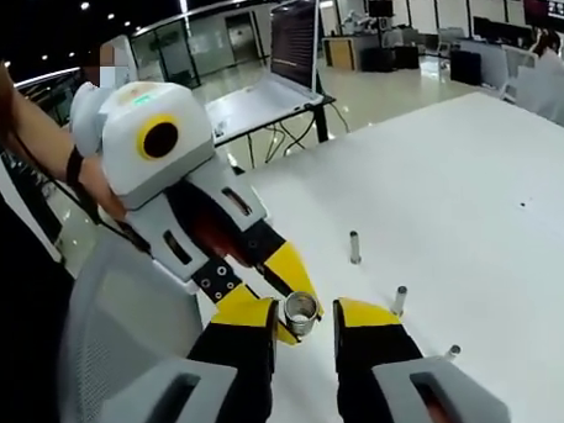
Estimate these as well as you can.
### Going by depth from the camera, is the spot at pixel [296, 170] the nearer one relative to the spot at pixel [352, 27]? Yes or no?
yes

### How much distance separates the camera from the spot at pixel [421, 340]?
approx. 25.2 cm

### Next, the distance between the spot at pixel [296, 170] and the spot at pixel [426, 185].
approx. 29.4 cm

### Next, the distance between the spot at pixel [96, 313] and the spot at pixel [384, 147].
approx. 66.2 cm

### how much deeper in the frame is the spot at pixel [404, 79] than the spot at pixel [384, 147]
approx. 287.4 cm

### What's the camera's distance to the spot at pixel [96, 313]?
approx. 23.5 cm

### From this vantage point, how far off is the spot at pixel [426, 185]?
approx. 45.6 cm

